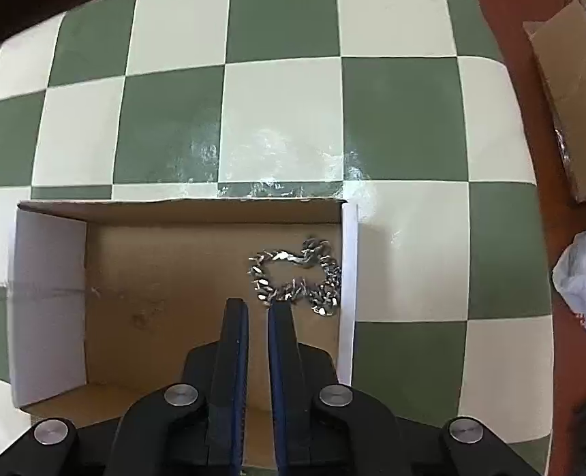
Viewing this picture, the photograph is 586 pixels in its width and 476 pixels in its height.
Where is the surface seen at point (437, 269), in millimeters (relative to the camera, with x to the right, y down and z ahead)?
(83, 19, 233)

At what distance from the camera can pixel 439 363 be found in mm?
229

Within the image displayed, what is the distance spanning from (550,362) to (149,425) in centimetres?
24.7

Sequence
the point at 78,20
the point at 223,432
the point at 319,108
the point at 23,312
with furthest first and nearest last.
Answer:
the point at 78,20 → the point at 319,108 → the point at 23,312 → the point at 223,432

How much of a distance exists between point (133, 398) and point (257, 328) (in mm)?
92

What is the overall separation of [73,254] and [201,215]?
0.100 metres

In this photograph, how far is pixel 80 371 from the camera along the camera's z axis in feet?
0.823

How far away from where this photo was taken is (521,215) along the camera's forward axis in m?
0.227

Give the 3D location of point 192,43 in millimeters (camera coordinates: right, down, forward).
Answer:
(-68, -134, 262)

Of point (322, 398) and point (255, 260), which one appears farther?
point (255, 260)

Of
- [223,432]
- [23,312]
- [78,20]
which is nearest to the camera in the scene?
[223,432]

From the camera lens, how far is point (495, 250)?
0.228m

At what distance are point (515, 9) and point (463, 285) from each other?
2.389 ft

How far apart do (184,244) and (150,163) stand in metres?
0.059

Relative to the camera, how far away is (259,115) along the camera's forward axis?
25.2 cm

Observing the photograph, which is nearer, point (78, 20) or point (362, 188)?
point (362, 188)

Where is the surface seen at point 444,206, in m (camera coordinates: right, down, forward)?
(0.089, -0.017, 0.234)

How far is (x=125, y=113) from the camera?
0.872 feet

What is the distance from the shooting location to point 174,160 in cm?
25.9

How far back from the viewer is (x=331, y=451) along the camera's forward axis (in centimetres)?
6.8

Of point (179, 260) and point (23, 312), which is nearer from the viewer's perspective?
point (23, 312)

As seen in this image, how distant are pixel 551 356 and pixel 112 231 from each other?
295mm

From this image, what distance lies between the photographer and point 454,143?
235 millimetres
